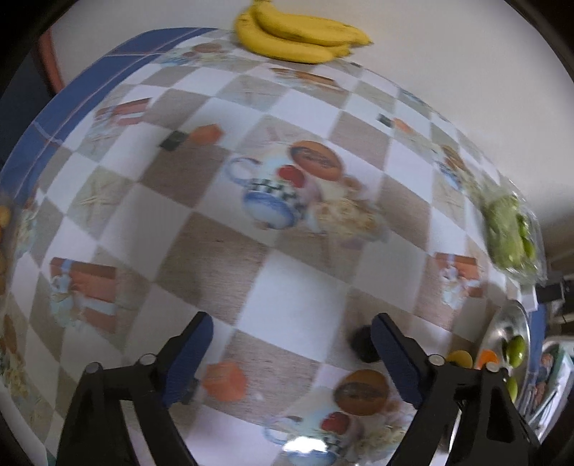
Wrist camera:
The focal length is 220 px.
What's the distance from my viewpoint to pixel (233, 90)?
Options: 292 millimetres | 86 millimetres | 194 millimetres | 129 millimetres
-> 194 millimetres
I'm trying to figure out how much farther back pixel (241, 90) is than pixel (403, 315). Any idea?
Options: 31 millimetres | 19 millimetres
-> 31 millimetres
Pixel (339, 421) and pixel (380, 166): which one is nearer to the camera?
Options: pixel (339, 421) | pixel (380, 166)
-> pixel (339, 421)
